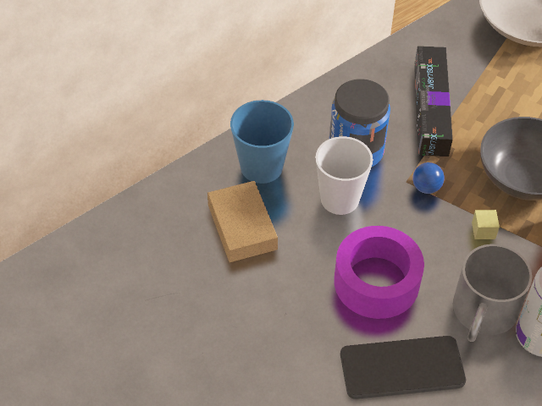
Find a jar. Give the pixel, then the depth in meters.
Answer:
[362,114], 1.393 meters

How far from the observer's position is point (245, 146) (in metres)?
1.391

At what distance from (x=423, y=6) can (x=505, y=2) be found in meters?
1.150

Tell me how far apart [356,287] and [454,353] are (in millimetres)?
144

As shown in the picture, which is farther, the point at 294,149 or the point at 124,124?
the point at 124,124

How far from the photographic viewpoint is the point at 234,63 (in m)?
2.014

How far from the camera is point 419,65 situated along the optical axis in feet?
5.077

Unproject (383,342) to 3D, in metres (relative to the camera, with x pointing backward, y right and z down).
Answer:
(-1.302, 0.139, 0.174)

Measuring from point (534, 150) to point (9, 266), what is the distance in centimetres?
74.2

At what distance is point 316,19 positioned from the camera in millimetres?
2095

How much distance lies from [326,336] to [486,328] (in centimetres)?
19.9

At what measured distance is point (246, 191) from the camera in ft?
4.647

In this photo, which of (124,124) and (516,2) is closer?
(516,2)

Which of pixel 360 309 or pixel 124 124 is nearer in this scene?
pixel 360 309

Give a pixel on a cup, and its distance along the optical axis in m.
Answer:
(262, 131), 1.468 m

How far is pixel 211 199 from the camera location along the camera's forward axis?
1408 millimetres

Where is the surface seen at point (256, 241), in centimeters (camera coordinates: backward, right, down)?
(-136.7, -1.9, 5.0)

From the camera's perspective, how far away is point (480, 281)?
1.364m

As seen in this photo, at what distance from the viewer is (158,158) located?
2059 mm
